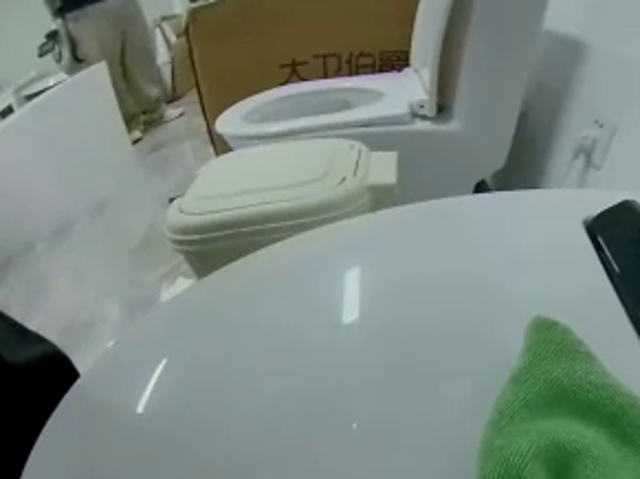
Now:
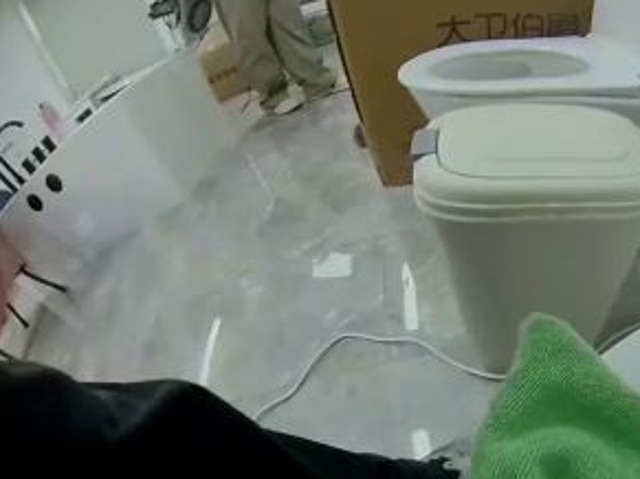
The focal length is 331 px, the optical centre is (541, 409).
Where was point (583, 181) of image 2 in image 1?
[270, 205]
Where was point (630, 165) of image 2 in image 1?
[323, 185]
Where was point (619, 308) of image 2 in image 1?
hidden
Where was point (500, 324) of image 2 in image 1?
hidden
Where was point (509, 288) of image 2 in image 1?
hidden
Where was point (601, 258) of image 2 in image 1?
hidden
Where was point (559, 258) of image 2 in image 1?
hidden
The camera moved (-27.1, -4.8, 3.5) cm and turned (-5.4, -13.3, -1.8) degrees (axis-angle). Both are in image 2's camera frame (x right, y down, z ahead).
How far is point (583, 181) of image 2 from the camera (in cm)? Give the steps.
Same point in image 1: (270, 205)
Lens distortion: too large to triangulate
Depth ≈ 28.4 cm
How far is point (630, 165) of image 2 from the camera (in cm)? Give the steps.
Same point in image 1: (323, 185)
Lens distortion: too large to triangulate
Depth ≈ 29.6 cm
